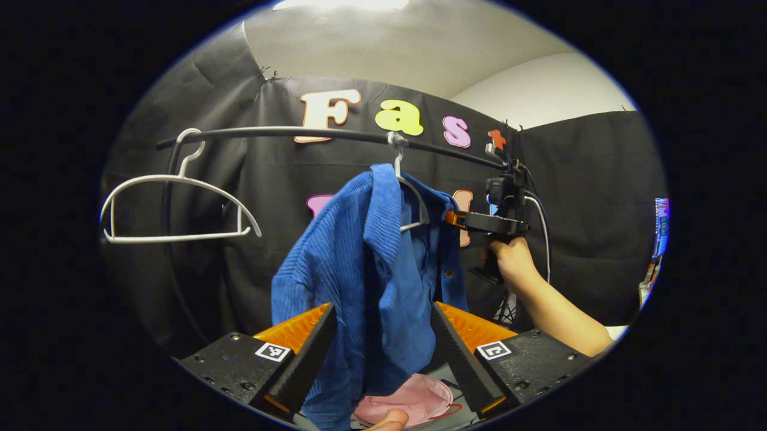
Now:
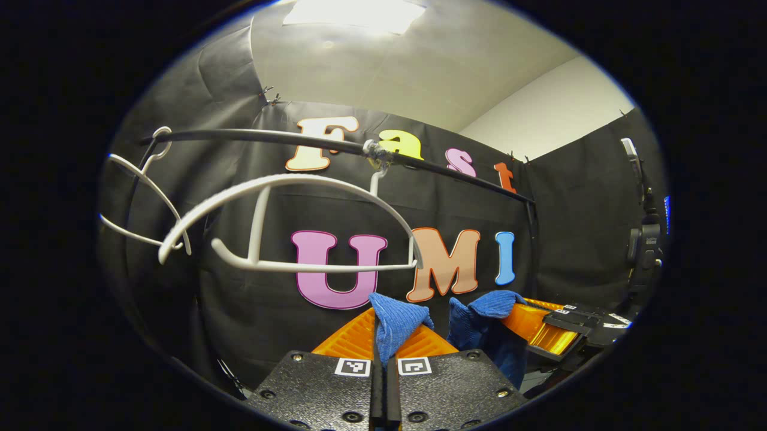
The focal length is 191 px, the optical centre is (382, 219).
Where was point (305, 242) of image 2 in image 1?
[319, 206]
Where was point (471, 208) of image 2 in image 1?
[464, 171]
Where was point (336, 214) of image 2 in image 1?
[344, 179]
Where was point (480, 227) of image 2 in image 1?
[473, 188]
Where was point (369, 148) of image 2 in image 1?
[392, 140]
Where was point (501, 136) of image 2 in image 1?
[497, 105]
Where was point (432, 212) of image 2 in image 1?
[430, 174]
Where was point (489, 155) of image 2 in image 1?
[484, 122]
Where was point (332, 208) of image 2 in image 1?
[342, 174]
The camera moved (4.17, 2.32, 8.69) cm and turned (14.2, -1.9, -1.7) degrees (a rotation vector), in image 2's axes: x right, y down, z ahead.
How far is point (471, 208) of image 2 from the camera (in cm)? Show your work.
Same point in image 1: (464, 171)
Lens distortion: too large to triangulate
Depth by eye ≈ 75.4 cm
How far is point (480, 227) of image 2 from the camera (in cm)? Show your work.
Same point in image 1: (473, 188)
Lens distortion: too large to triangulate
Depth by eye ≈ 73.6 cm
